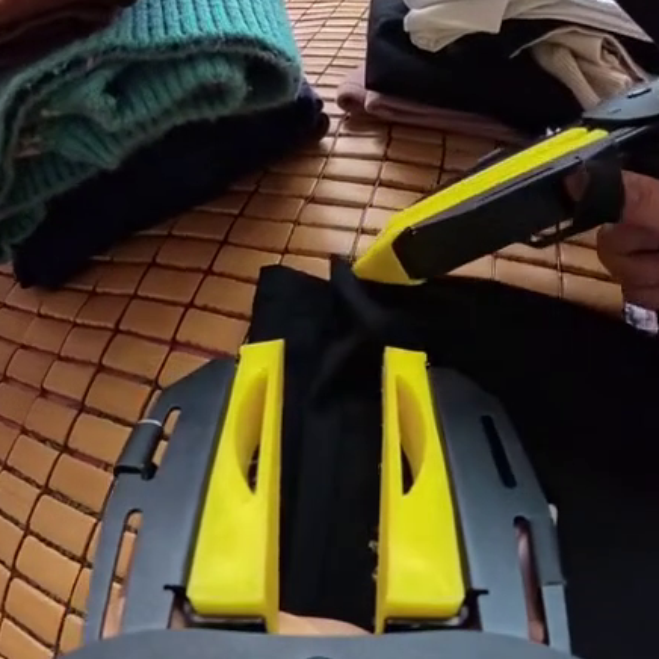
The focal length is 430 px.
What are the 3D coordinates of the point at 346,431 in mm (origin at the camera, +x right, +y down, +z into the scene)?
(9, 50, 206)

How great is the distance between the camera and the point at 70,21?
18.8 cm

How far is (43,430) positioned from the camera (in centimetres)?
23.6

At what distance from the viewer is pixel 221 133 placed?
10.91 inches

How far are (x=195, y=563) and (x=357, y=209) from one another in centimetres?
27.5

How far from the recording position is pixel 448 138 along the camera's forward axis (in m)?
0.340

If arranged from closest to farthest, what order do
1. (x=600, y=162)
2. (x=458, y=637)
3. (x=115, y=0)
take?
(x=458, y=637)
(x=600, y=162)
(x=115, y=0)

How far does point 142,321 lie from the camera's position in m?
0.269

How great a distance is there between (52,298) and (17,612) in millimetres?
225

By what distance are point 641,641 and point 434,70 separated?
38.0cm

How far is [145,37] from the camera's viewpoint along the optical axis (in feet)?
0.603

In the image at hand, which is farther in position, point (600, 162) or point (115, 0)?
point (115, 0)

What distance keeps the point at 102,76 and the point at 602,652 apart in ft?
1.228

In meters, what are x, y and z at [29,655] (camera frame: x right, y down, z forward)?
(-0.173, 0.183, 0.162)

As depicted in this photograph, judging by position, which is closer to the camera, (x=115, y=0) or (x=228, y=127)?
(x=115, y=0)

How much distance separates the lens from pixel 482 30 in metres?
0.243

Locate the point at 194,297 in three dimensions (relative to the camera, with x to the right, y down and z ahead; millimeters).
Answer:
(-90, -22, 275)

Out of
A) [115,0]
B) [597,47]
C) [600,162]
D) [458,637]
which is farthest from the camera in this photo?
[597,47]

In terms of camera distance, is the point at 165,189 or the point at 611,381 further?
the point at 165,189

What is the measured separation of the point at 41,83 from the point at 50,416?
0.200 m

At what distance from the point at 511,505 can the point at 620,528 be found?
0.154m

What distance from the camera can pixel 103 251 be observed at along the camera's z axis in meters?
0.308

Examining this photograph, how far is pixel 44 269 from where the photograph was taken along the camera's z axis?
0.284 m
